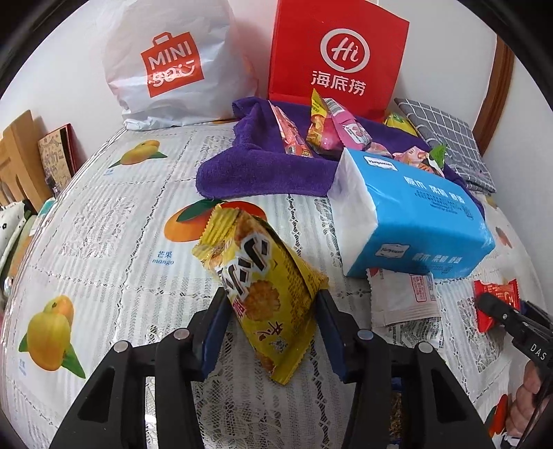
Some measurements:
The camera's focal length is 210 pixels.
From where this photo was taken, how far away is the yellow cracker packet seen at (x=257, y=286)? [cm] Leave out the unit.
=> 8.9
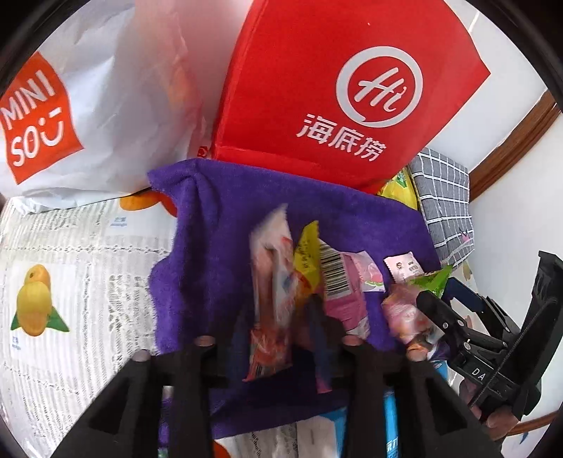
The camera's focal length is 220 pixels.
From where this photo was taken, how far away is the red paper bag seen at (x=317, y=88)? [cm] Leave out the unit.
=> 13.0
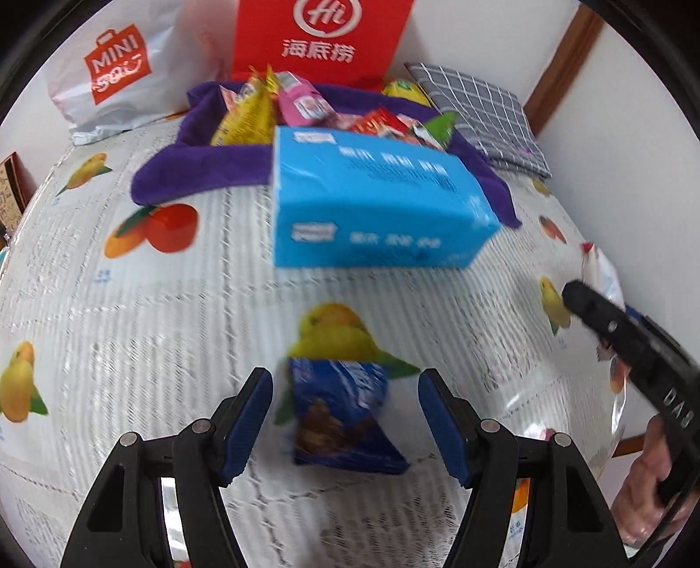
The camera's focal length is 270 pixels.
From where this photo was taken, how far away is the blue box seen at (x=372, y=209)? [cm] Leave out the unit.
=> 13.8
